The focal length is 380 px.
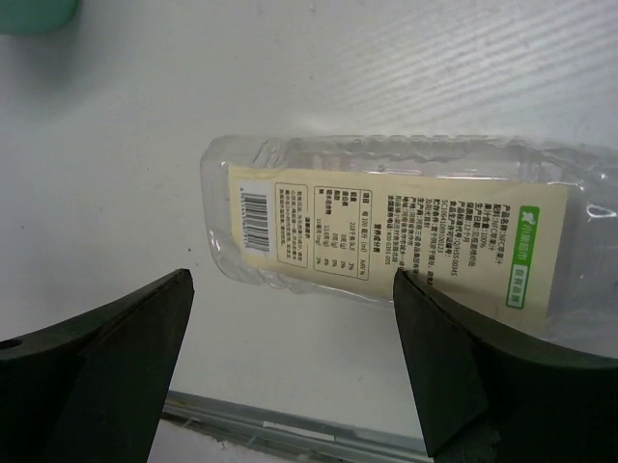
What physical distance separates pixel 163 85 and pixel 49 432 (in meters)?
0.288

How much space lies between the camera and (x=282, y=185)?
0.163 m

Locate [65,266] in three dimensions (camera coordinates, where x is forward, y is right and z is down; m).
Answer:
(0.454, -0.296, 0.036)

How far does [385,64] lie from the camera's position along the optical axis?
20.7 cm

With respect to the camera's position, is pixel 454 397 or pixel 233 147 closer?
pixel 454 397

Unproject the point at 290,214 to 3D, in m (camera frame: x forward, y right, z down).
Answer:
(0.165, -0.008, -0.010)

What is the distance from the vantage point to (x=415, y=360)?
123 mm

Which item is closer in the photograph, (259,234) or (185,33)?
(259,234)

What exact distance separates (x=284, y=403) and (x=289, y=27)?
0.278 m

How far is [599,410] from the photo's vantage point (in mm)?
51

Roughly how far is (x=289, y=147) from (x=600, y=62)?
0.166 meters

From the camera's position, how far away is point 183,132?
29.9cm

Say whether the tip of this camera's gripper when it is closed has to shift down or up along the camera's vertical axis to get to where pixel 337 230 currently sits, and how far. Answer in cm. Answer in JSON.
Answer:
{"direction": "up", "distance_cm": 1.9}

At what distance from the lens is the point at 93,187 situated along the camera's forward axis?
0.384 meters

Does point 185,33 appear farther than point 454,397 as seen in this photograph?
Yes

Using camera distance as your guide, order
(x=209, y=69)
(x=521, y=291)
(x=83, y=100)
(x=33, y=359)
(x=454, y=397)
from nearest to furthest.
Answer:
(x=33, y=359) < (x=454, y=397) < (x=521, y=291) < (x=209, y=69) < (x=83, y=100)

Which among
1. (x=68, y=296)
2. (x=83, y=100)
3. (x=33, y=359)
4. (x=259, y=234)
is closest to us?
(x=33, y=359)

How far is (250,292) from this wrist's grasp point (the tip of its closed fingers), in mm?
159

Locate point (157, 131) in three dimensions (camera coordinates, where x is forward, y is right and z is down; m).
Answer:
(0.315, -0.127, -0.088)

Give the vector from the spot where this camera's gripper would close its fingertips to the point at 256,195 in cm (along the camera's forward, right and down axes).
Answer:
(2.2, -1.8, -3.6)

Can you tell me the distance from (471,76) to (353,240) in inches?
4.26

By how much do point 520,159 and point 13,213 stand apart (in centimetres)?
59.1

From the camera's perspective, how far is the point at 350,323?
0.846 ft

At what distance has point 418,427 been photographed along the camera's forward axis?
0.248m

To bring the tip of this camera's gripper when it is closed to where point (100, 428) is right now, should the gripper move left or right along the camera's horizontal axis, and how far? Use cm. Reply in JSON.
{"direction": "left", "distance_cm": 4.0}

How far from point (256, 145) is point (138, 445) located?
20.3 centimetres

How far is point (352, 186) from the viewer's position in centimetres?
14.7
